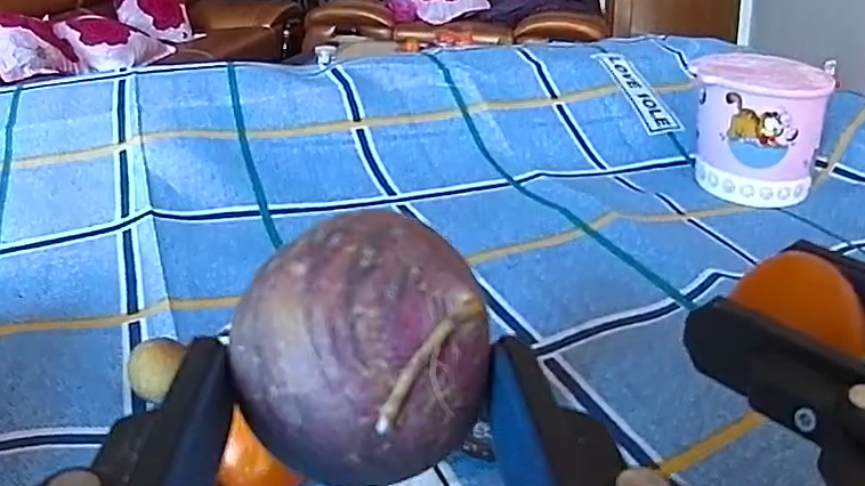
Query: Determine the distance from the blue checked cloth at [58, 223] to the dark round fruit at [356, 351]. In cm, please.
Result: About 31.3 centimetres
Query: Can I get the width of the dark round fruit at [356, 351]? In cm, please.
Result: About 4.1 centimetres
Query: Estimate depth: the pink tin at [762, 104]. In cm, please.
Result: About 37.8 centimetres
